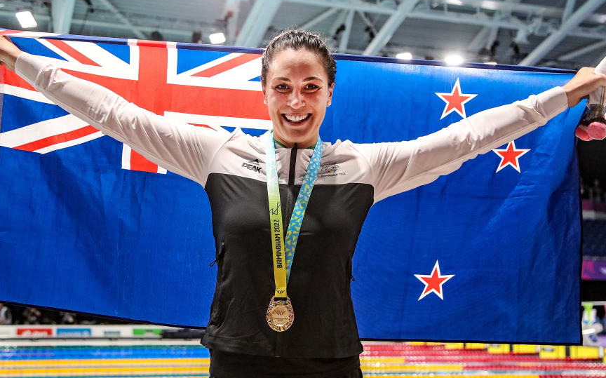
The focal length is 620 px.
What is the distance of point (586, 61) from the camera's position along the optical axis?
17748 millimetres

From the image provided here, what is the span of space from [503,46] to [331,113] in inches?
584

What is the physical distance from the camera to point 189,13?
47.6 ft

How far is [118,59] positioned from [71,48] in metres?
0.27

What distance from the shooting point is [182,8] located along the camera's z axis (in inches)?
559

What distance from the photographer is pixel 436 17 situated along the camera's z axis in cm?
1336

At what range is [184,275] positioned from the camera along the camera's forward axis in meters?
3.21

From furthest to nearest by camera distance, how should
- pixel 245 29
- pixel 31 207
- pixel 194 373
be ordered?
pixel 245 29
pixel 194 373
pixel 31 207

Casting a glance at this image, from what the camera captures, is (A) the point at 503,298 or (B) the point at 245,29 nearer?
(A) the point at 503,298

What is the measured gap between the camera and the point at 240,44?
14.4 metres

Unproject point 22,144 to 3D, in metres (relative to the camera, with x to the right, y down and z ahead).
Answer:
(-1.46, -0.23, 3.25)

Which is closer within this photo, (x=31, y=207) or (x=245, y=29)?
(x=31, y=207)

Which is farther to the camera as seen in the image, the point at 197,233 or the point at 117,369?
the point at 117,369

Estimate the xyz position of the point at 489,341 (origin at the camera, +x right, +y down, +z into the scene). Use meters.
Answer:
(0.99, 0.81, 3.31)

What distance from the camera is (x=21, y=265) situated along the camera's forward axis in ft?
10.5

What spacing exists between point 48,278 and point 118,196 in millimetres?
549

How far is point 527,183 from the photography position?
10.8ft

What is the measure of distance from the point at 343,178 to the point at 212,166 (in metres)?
0.38

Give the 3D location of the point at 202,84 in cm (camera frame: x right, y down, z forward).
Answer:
(-54, -56, 335)

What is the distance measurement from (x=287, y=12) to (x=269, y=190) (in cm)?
1350

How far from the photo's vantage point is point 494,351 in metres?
12.4

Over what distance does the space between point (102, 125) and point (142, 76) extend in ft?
5.05

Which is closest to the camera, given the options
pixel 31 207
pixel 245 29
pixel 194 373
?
pixel 31 207
